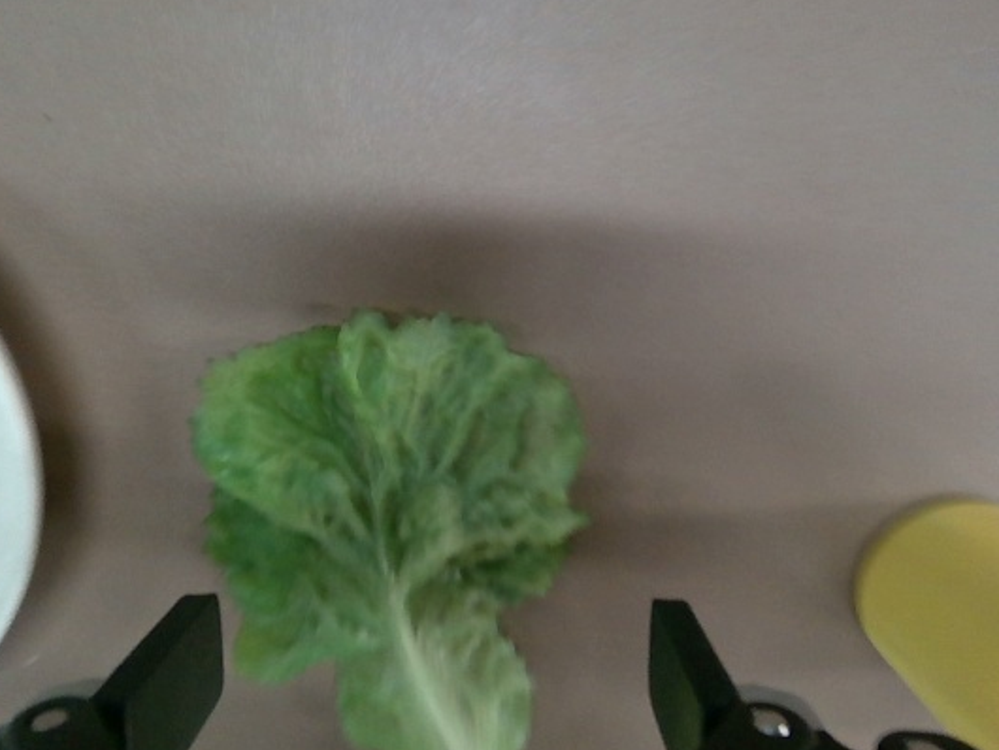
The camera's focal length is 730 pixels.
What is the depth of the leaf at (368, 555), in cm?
23.2
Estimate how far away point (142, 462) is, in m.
0.226
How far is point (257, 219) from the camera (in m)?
0.209
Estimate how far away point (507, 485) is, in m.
0.215
